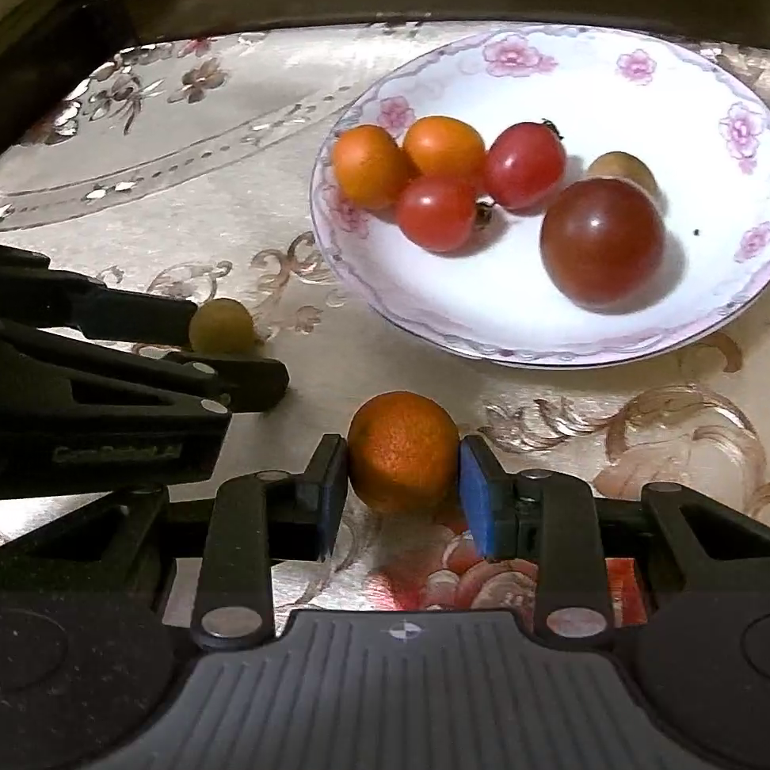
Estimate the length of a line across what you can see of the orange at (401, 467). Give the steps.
Physical size ≈ 2.9 cm
Edge pixels: (399, 514), (405, 391)
Size in the image = √((405 − 399)² + (514 − 391)²) = 123 px
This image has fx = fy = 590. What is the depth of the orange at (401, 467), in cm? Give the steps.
Distance = focal length × physical size / size in the image = 590 × 2.9 / 123 = 13.9 cm
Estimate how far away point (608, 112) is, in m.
0.235
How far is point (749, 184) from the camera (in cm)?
18.5
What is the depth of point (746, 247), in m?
0.169
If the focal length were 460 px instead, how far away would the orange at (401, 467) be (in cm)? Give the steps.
Distance = focal length × physical size / size in the image = 460 × 2.9 / 123 = 10.8 cm
